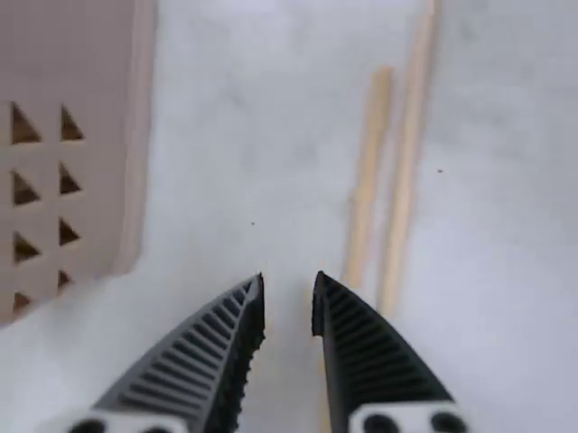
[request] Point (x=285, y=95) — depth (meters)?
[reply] 0.143 m
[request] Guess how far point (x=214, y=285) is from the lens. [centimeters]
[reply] 16.4 cm
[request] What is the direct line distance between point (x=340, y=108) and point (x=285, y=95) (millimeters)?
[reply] 20 mm
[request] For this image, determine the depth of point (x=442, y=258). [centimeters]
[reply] 14.3 cm
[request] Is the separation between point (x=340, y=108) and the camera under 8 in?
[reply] yes
